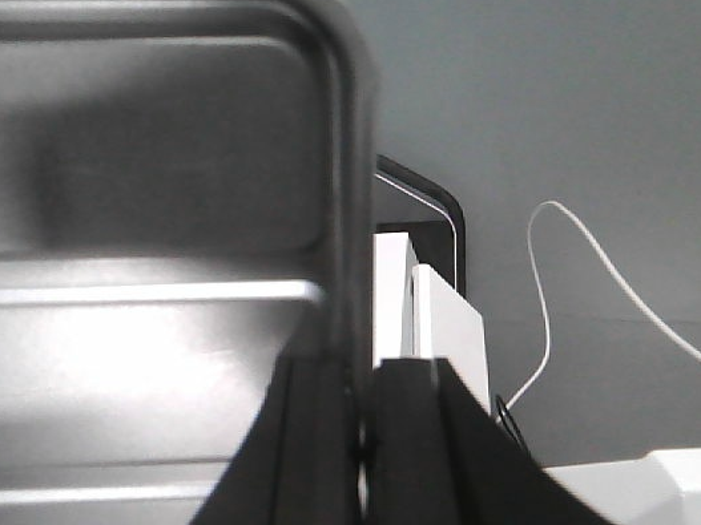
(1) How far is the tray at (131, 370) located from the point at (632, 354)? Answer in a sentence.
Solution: The vector from the tray at (131, 370) to the point at (632, 354) has a length of 116.9 centimeters.
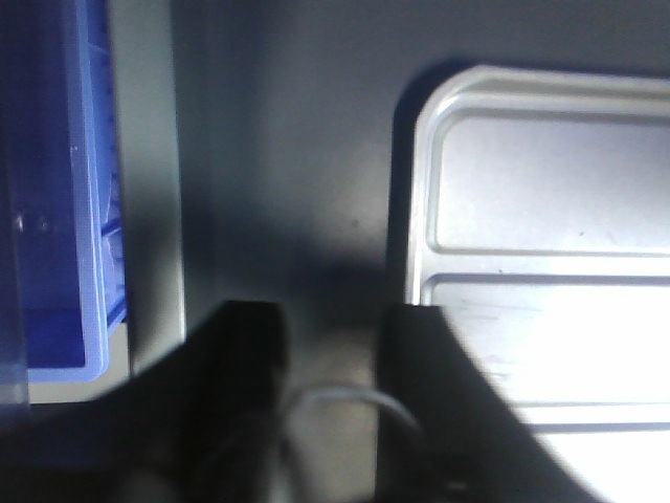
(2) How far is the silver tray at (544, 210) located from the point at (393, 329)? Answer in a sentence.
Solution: The vector from the silver tray at (544, 210) to the point at (393, 329) has a length of 6.2 centimeters.
